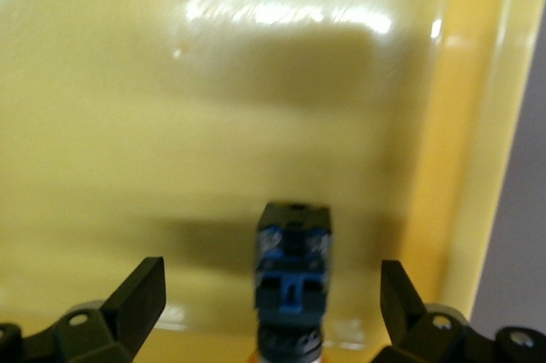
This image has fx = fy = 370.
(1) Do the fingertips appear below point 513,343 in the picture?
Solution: no
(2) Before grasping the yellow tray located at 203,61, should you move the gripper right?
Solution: no
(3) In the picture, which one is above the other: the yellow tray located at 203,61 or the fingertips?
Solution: the yellow tray located at 203,61
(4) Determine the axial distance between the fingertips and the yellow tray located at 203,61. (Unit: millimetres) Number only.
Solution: 7
